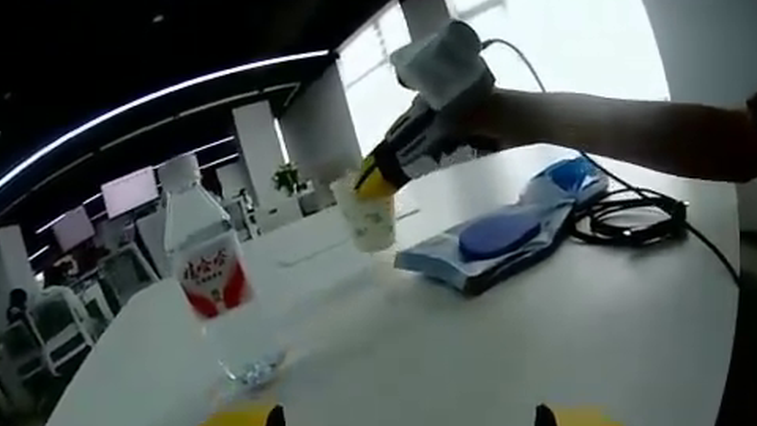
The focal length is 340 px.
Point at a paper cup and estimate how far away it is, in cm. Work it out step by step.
Location: (369, 216)
Edge pixels: (346, 220), (394, 200)
Apparent size = sqrt((394 - 346)^2 + (220 - 200)^2) = 52 px
Physical size ≈ 5.8 cm
Distance = focal length * physical size / apparent size = 340 * 5.8 / 52 = 37.9 cm
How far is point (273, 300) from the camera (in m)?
0.392
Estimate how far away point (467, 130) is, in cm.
28.9
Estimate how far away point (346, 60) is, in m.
4.327
